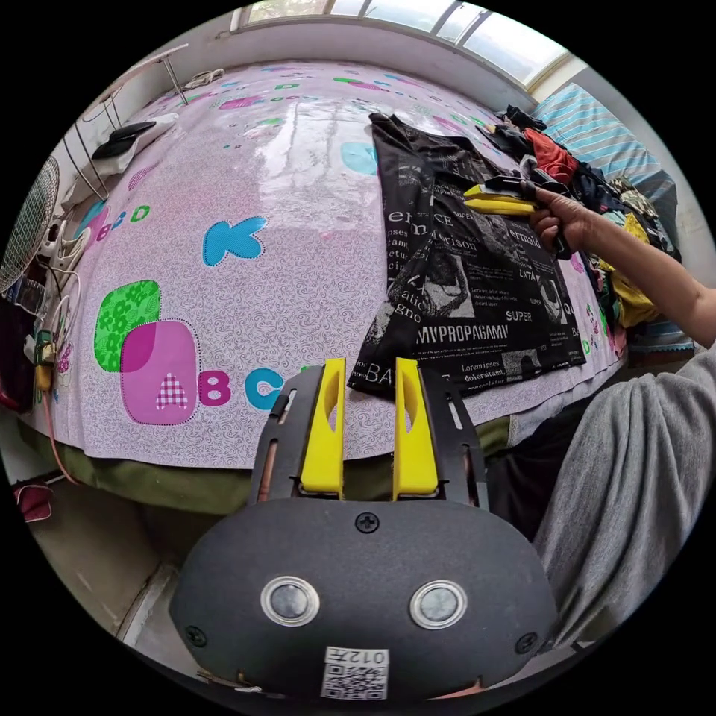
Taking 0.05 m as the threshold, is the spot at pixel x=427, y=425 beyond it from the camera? Yes.
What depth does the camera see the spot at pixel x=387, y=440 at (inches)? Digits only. 7.8
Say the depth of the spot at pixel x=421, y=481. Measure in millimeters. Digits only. 62
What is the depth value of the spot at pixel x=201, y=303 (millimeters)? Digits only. 174
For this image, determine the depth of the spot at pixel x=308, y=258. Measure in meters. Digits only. 0.204
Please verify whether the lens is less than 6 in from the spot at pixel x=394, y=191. No.
